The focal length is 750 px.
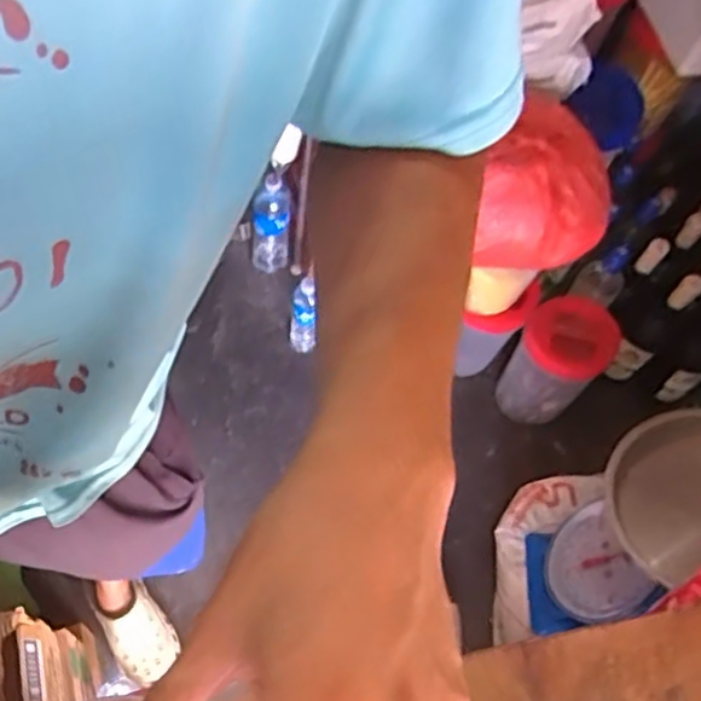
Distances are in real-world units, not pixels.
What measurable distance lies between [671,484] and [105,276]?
1.16m

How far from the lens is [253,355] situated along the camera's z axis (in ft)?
5.89

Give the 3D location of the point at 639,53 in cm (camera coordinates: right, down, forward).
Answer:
(53.5, -54.2, 175.1)

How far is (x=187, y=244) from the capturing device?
1.066 feet

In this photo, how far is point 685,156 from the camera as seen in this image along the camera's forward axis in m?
2.05

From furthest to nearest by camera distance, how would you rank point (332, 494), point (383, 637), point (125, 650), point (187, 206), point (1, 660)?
point (125, 650) > point (1, 660) > point (187, 206) > point (332, 494) > point (383, 637)

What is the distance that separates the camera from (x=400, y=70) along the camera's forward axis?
1.116ft

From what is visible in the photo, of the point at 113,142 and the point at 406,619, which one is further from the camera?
the point at 113,142

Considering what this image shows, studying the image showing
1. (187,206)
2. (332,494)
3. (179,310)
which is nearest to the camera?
(332,494)

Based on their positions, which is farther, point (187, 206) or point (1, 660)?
point (1, 660)

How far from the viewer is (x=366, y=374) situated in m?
0.27

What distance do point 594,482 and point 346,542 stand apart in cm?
136.5

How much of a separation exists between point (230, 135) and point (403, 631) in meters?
0.18

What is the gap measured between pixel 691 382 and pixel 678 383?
28 millimetres

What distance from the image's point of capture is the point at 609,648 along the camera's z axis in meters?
0.51

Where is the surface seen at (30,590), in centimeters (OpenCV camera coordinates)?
(-63.0, 46.7, 133.6)

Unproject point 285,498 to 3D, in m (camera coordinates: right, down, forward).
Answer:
(-0.022, 0.050, 0.247)

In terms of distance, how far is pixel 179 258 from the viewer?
0.33m

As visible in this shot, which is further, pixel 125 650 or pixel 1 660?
pixel 125 650

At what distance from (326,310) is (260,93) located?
95mm

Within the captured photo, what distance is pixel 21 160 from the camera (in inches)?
9.51

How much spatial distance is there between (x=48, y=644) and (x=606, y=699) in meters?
0.78

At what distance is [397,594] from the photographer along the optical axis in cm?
22.6
